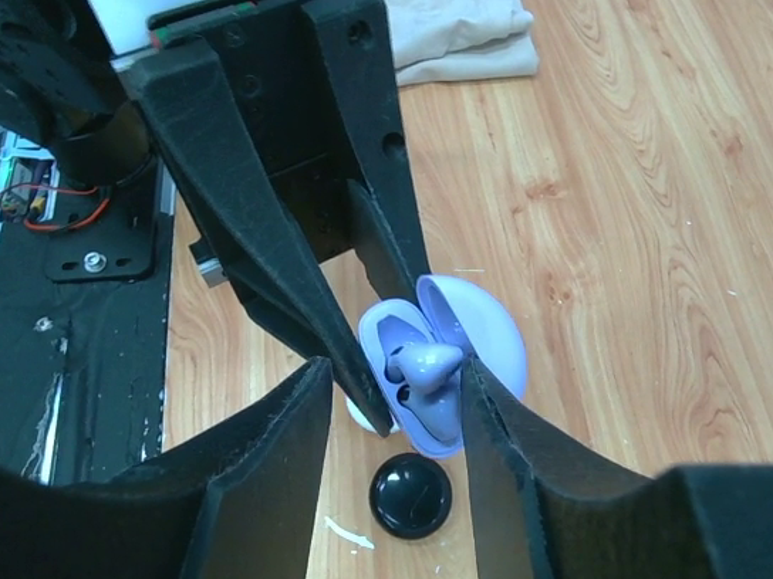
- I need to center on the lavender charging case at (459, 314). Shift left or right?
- right
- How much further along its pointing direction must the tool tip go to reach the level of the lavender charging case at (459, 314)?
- 1 cm
